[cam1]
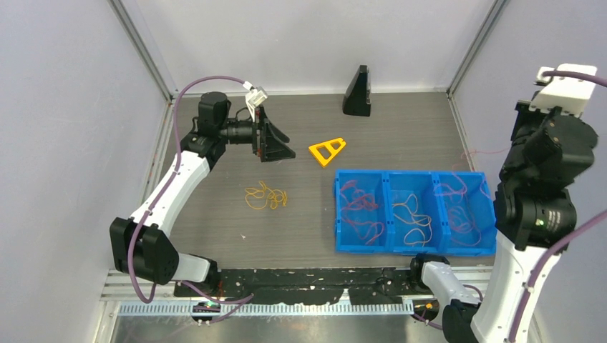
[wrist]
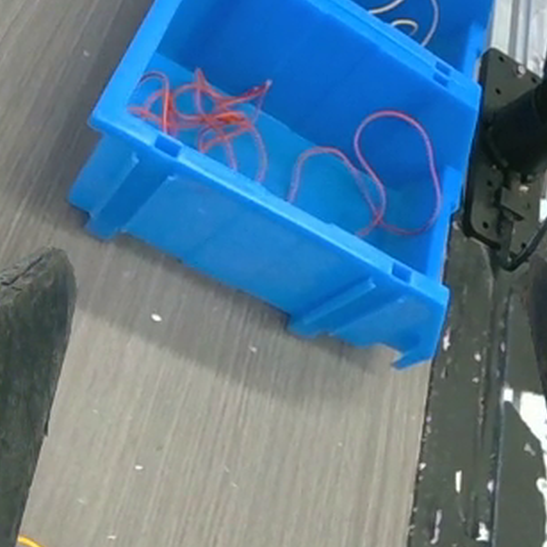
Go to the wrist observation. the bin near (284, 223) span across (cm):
17.3
